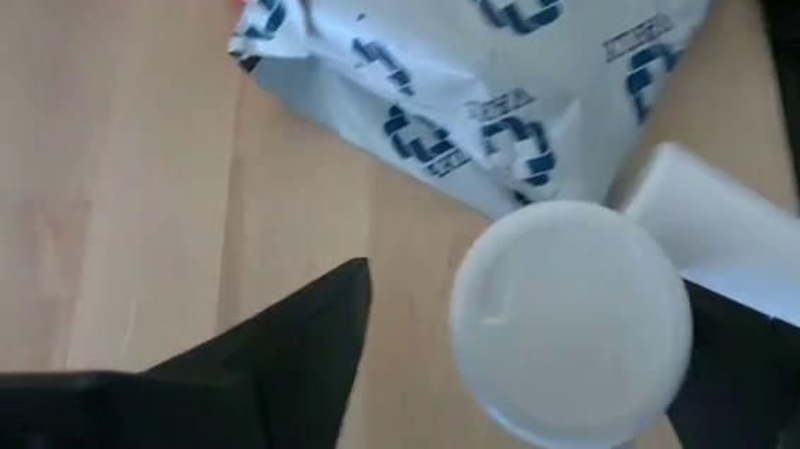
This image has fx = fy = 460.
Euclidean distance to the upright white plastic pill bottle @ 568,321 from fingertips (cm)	3.8
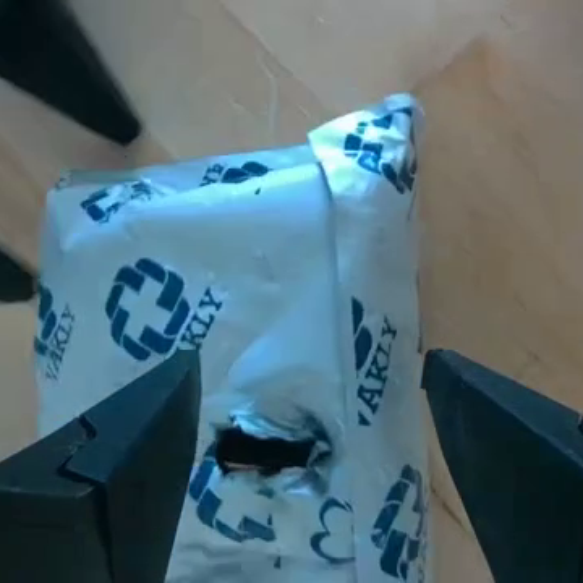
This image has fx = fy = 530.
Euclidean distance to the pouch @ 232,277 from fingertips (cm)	3.4
